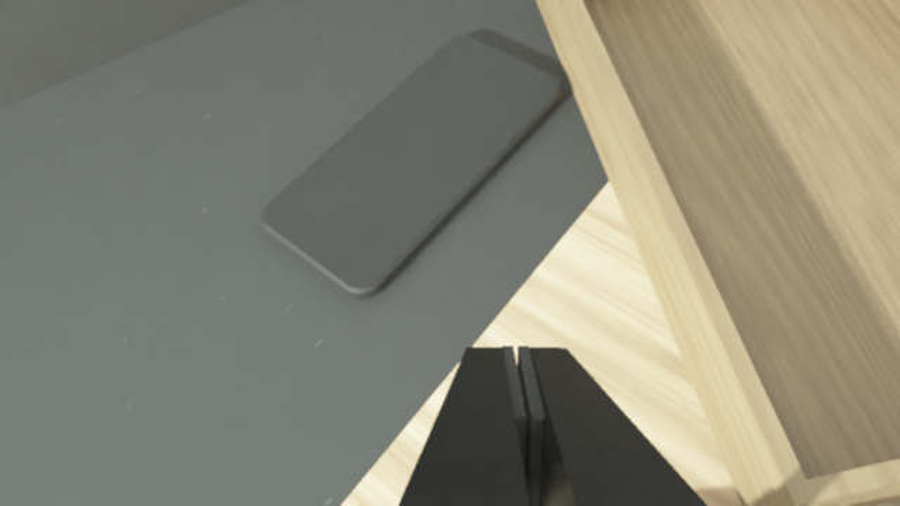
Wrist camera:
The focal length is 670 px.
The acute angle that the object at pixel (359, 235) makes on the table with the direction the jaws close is 50°.
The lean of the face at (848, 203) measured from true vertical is 90°.
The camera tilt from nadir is 32°.
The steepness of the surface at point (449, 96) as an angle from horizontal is 0°.
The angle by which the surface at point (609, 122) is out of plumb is 0°.
